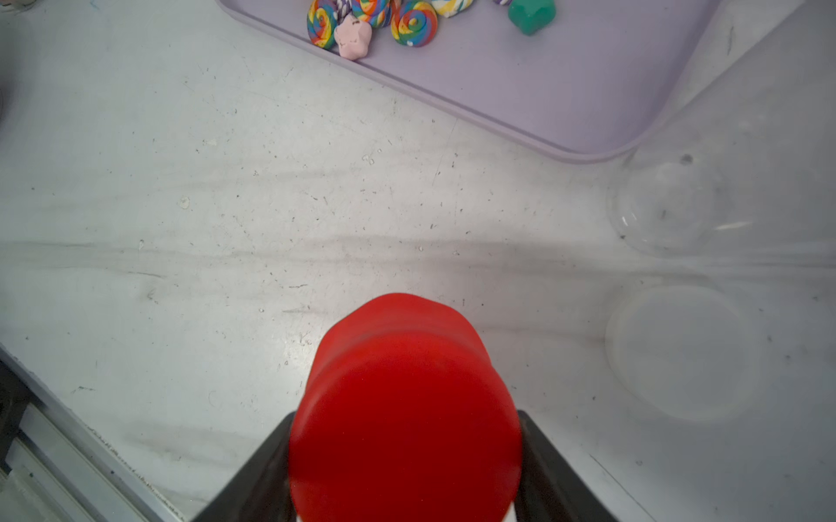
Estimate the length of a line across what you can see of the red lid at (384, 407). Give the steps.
True size: about 5.5 cm
Opposite edges: (298, 407), (515, 407)
Apparent size = 515 - 298 = 217 px
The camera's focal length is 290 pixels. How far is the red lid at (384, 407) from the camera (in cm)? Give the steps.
Distance from the camera = focal length * true size / apparent size = 290 * 5.5 / 217 = 7.4 cm
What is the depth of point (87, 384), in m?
0.228
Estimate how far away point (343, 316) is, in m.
0.181
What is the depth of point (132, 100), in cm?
24.2
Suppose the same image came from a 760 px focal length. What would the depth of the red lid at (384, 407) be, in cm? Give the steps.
Distance from the camera = focal length * true size / apparent size = 760 * 5.5 / 217 = 19.3 cm
